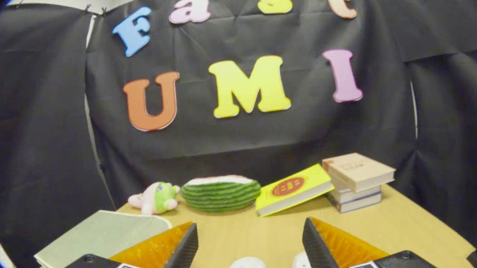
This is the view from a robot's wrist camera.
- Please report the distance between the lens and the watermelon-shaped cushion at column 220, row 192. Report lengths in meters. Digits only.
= 0.656
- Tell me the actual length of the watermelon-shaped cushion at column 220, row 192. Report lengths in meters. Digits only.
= 0.289
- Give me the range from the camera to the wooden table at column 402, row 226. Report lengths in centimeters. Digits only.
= 37.0
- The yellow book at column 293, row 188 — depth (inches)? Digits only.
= 25.8
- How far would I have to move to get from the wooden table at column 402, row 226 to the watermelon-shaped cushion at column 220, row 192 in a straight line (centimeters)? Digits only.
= 60.0
